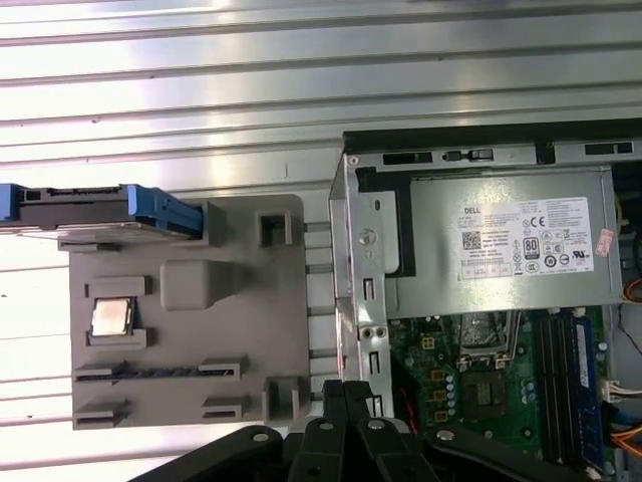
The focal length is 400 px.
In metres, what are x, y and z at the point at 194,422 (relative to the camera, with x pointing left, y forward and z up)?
(0.115, 0.363, -0.161)

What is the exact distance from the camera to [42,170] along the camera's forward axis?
376 millimetres

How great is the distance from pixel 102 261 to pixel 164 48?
0.696 ft

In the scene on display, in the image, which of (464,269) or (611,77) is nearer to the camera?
(464,269)

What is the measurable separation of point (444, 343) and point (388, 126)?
0.212 meters

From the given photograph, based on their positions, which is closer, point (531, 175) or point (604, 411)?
point (531, 175)

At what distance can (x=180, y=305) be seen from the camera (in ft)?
0.756

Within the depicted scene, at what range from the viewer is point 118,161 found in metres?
0.378

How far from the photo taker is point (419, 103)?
0.386 metres

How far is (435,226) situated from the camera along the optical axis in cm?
22.2

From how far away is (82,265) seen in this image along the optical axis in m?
0.365

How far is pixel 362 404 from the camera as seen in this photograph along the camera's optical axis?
139mm

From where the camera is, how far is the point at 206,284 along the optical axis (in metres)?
0.231

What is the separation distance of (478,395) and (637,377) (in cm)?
16.4

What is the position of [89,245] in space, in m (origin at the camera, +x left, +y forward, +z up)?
(0.192, 0.330, 0.001)

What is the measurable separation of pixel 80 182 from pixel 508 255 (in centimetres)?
37.4

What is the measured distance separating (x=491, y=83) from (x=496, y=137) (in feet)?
0.709

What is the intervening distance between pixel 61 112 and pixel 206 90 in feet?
0.462

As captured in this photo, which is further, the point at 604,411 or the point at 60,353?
the point at 60,353

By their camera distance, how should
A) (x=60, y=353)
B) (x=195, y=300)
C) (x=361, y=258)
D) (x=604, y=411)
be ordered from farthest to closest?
1. (x=60, y=353)
2. (x=604, y=411)
3. (x=195, y=300)
4. (x=361, y=258)

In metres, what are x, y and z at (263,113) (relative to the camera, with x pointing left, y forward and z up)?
(0.054, 0.382, 0.128)

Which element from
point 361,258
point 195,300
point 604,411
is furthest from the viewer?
point 604,411

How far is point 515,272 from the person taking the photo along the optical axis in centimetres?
22.3
